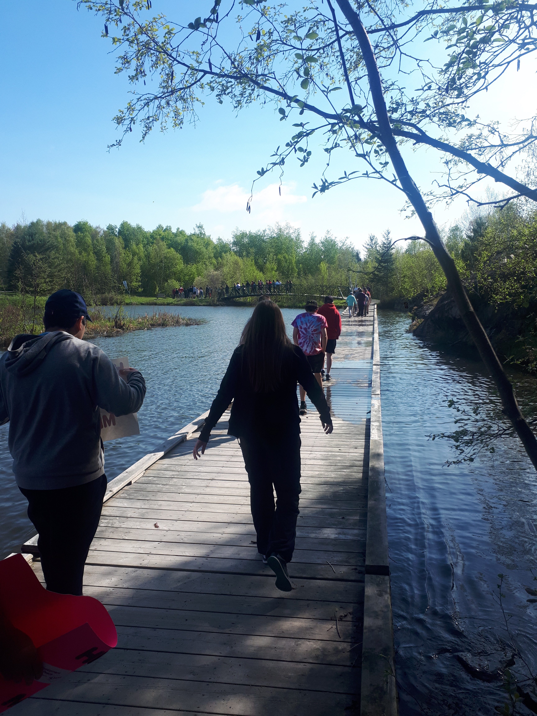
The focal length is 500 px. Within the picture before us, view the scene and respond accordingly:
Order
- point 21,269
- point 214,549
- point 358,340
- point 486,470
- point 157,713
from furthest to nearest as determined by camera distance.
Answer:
point 21,269, point 358,340, point 486,470, point 214,549, point 157,713

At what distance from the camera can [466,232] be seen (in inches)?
1850

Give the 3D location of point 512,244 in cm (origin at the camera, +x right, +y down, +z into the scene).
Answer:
(413, -191, 849)

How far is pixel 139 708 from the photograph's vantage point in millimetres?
2297

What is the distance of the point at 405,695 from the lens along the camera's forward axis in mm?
3455

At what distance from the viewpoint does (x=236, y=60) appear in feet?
11.0

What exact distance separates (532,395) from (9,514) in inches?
420

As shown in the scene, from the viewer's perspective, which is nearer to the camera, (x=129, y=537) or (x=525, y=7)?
(x=525, y=7)

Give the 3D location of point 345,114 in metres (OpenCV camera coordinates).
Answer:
(0.44, -1.40, 2.89)

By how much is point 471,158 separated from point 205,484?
4.03m

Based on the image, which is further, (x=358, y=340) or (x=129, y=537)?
(x=358, y=340)

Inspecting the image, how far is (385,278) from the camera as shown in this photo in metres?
52.1

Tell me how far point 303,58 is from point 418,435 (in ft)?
25.8

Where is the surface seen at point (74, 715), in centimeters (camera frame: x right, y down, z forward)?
(-87, 161, 226)

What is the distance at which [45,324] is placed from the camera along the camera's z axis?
2398mm

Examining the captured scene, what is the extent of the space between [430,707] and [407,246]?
6585 cm

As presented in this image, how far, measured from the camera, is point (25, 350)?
7.45 feet

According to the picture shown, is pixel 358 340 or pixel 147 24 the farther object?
pixel 358 340

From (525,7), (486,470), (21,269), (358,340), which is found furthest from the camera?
(21,269)

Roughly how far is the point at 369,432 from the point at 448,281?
5.23 m

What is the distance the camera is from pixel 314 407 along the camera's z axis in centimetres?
995

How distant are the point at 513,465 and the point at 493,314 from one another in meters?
11.2

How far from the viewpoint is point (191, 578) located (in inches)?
136
